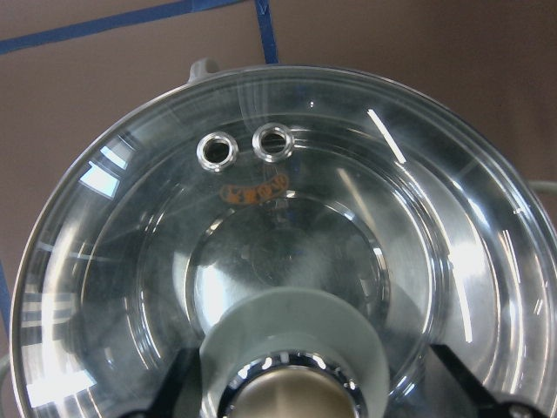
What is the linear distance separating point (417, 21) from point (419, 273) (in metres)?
0.181

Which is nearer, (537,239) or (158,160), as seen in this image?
(537,239)

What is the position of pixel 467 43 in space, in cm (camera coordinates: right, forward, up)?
(13.4, 29.1, 11.9)

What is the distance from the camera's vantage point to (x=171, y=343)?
24.7cm

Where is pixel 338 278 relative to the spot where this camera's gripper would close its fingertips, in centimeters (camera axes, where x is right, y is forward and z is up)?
(2.5, 10.6, 1.3)

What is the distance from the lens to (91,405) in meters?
0.189

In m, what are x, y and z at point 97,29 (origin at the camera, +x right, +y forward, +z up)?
(-0.136, 0.293, 0.129)

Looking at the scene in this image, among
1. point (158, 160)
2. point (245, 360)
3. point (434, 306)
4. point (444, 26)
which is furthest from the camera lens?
point (444, 26)

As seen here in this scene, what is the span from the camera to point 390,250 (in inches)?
10.02

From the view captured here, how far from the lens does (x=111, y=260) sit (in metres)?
0.203

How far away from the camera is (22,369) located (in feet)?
0.551

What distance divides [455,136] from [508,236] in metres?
0.050

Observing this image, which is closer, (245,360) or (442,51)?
(245,360)

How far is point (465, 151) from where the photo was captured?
0.547 feet

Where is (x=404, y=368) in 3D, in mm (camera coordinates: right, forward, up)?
(77, 257, -104)

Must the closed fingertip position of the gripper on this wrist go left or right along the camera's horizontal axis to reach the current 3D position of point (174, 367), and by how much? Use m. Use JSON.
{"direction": "left", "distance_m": 0.047}

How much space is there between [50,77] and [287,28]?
0.179 metres

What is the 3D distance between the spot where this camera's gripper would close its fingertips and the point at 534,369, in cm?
10.1

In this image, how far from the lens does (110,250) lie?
0.198m

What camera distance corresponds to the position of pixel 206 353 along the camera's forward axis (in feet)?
0.438

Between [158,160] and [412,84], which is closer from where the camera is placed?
[158,160]

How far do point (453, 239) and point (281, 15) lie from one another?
0.198 m

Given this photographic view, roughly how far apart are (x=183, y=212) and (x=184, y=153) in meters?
0.051

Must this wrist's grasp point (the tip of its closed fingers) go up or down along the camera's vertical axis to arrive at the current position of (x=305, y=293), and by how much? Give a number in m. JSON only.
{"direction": "up", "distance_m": 0.031}

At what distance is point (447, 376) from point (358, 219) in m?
0.136

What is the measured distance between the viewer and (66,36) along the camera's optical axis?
0.961 ft

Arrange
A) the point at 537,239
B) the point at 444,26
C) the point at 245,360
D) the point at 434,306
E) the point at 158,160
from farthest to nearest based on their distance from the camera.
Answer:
the point at 444,26, the point at 434,306, the point at 158,160, the point at 537,239, the point at 245,360
